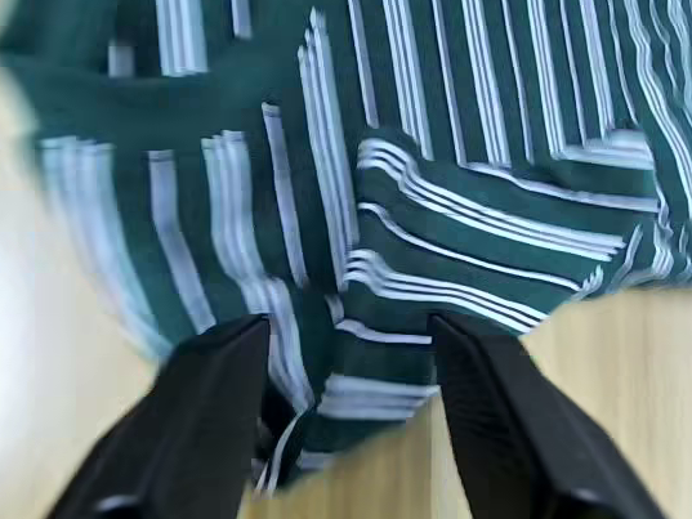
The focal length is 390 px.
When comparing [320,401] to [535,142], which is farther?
[535,142]

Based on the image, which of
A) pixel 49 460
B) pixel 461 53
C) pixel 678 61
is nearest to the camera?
pixel 49 460

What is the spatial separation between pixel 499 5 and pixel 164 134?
0.428ft

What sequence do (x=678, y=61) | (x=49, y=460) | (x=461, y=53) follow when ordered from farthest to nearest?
(x=678, y=61)
(x=461, y=53)
(x=49, y=460)

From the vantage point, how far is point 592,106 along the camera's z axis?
0.526 ft

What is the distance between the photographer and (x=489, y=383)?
6.5cm

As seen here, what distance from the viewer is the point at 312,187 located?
0.393 feet

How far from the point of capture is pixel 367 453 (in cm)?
11.9

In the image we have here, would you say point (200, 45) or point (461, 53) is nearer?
point (200, 45)

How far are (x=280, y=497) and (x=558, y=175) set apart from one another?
146mm

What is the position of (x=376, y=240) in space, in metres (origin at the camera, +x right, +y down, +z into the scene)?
(0.009, -0.006, 0.117)

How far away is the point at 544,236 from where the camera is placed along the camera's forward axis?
133 millimetres

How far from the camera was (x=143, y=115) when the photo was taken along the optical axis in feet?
0.34

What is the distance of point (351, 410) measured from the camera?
10.8cm

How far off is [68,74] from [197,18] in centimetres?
3.6

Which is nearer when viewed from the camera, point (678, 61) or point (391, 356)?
point (391, 356)

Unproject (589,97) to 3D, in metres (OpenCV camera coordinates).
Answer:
(0.101, -0.067, 0.161)

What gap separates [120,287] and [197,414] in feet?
0.18

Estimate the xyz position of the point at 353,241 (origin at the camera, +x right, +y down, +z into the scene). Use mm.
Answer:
(2, -5, 120)

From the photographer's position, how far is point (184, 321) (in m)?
0.10

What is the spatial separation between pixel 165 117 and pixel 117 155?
1.5 cm

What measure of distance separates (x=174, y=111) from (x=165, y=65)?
0.51 inches

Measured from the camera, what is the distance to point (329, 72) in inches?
4.94
